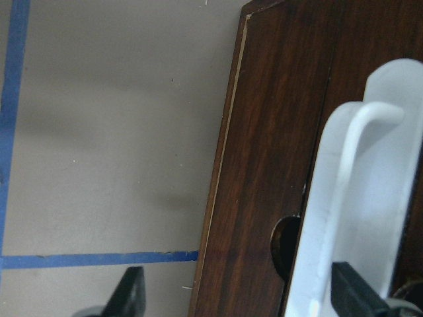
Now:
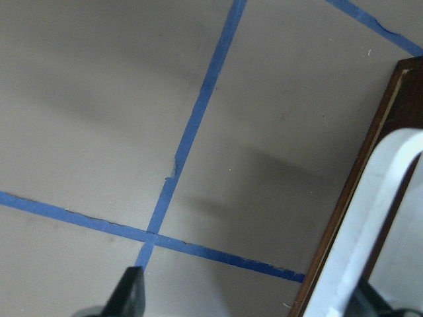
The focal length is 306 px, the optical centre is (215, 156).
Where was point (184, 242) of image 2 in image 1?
[41, 256]
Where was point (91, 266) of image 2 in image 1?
out of view
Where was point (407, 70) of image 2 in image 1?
[250, 15]
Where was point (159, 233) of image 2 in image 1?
[3, 254]
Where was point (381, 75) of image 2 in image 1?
[227, 25]
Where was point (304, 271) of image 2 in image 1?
[196, 247]
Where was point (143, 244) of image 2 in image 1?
out of view
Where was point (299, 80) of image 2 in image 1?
[132, 44]
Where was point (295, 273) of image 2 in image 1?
[186, 253]
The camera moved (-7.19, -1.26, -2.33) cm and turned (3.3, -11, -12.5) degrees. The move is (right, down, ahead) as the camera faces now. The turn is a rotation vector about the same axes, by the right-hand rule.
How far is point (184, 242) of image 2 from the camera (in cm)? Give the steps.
Match in image 1: (41, 256)
Lens distortion: small
Corrected for the turn = (41, 256) rotated by (-3.3, 11, 12.5) degrees = (92, 235)
Parallax in x = 92 - 184 = -92 px
Pixels from centre = 92 - 215 = -123 px
Depth = (focal length × move right - pixels from centre × move ahead) / parallax = (306 × (-7.19) - (-123) × (-2.33)) / (-92) = (-2200.14 - 286.59) / (-92) = -2486.73 / (-92) = 27.0 cm
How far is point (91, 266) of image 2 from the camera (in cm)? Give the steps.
Match in image 1: out of view, so can't triangulate
Depth ≈ 25.1 cm
